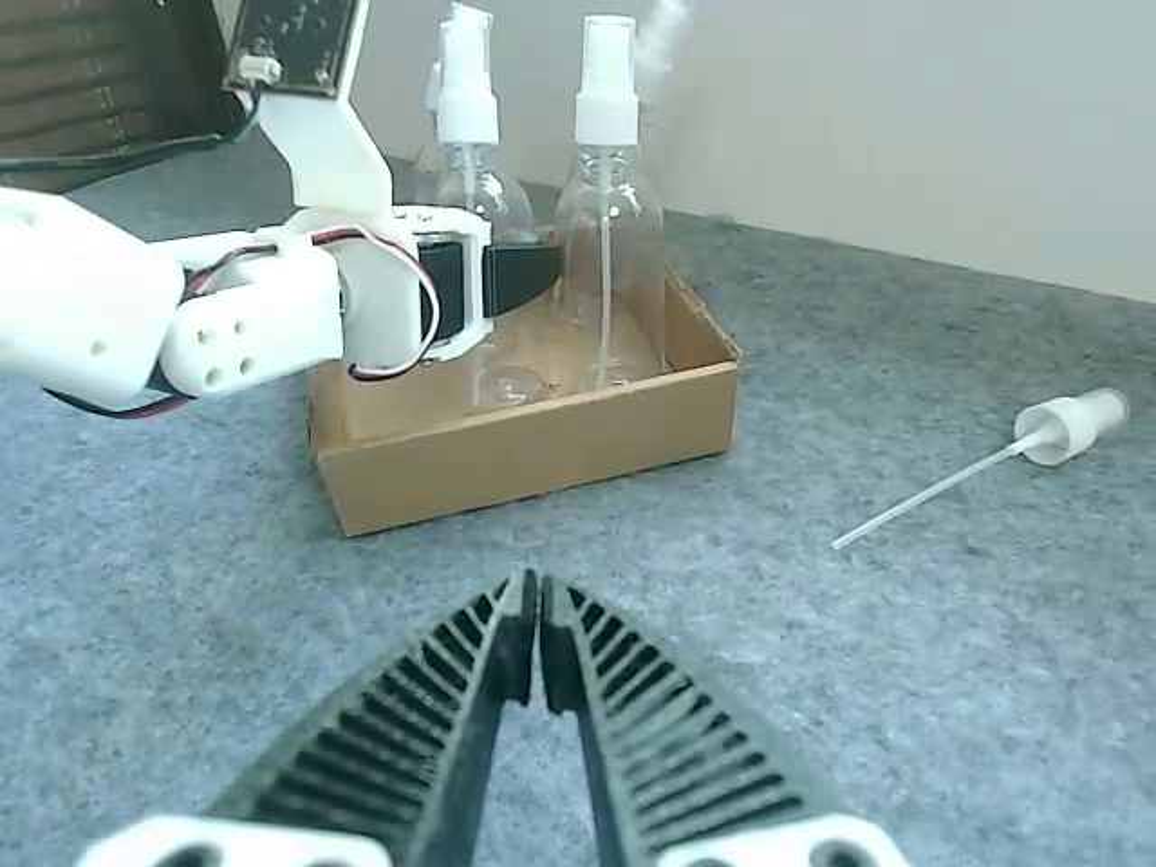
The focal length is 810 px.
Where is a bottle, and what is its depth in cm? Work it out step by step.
Pixel: (611, 289)
Endpoints: (558, 203), (660, 205)
Apparent size = sqrt((660 - 558)^2 + (205 - 203)^2) = 102 px
Physical size ≈ 3.9 cm
Depth = focal length * physical size / apparent size = 810 * 3.9 / 102 = 31.0 cm
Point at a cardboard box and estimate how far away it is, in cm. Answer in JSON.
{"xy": [403, 452], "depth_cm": 27.6}
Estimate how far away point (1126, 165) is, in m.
0.37
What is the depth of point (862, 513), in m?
0.29
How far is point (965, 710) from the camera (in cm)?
22.9
